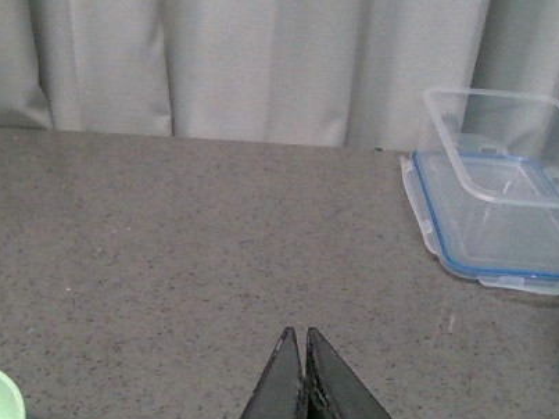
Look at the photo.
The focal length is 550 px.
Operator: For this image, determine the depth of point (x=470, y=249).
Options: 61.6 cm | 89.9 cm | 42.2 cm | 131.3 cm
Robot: 42.2 cm
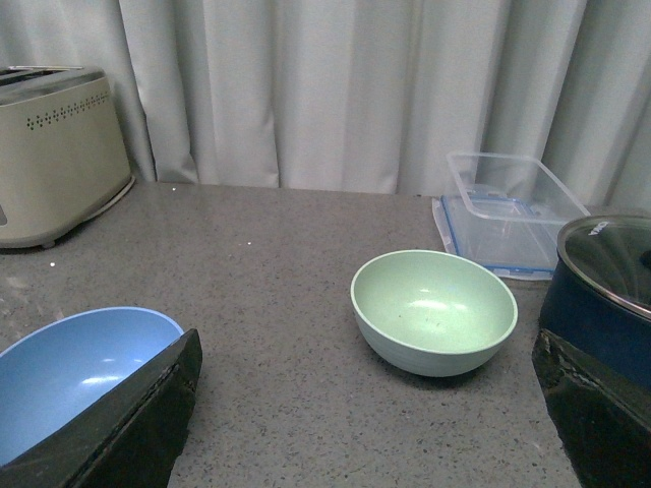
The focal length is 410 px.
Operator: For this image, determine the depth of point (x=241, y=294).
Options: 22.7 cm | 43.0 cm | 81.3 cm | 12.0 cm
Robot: 43.0 cm
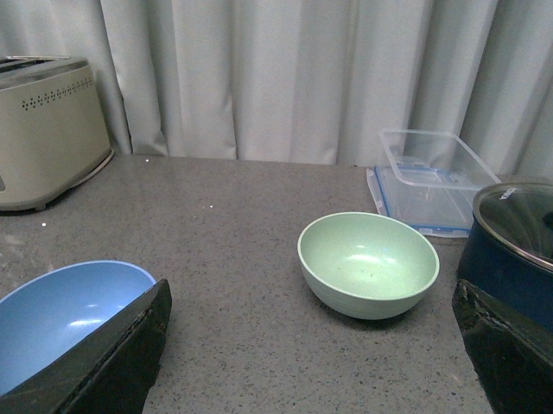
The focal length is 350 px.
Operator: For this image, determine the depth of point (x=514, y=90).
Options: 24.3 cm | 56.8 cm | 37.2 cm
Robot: 56.8 cm
